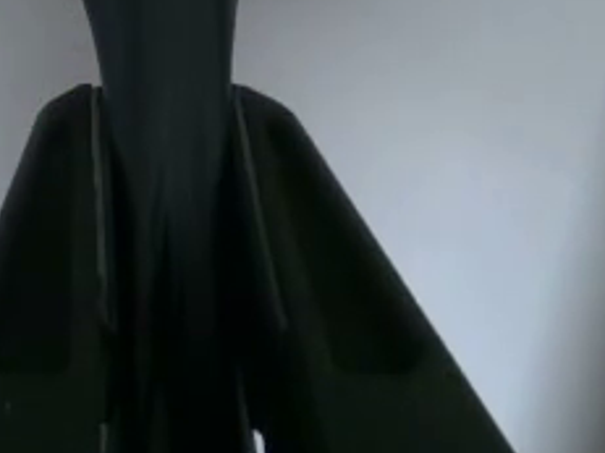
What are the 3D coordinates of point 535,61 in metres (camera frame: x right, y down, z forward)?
(0.070, -0.052, 0.283)

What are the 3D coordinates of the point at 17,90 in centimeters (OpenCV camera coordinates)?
(-8.8, -4.2, 25.3)

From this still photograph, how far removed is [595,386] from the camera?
1.032ft

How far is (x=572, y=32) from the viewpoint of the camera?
0.919 feet

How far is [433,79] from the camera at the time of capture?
28.0 cm

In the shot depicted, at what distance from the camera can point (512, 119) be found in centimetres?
28.9

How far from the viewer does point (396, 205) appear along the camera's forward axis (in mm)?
290

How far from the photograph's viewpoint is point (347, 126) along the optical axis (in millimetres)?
281

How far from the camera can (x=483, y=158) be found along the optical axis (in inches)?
11.46

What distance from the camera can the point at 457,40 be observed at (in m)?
0.28

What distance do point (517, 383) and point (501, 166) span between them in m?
0.07

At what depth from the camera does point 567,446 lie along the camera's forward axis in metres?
0.32

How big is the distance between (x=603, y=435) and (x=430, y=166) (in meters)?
0.11

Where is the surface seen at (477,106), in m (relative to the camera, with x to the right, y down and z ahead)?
(0.053, -0.039, 0.286)
